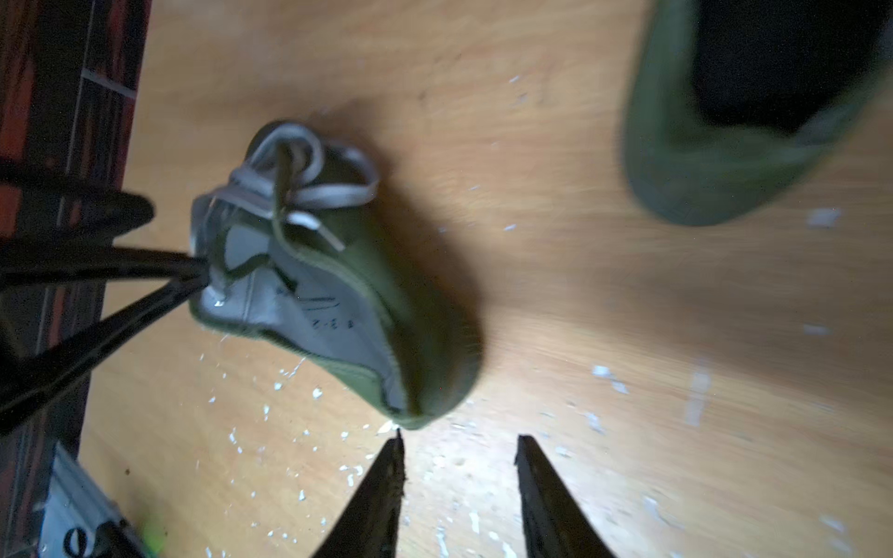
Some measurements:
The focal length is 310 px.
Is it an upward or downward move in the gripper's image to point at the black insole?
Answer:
Up.
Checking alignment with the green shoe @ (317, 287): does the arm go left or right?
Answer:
Left.
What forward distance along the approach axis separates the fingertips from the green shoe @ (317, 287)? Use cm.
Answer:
10.1cm.
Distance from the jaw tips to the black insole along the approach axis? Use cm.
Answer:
8.5cm.
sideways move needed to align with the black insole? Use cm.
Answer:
Right 13.7cm.
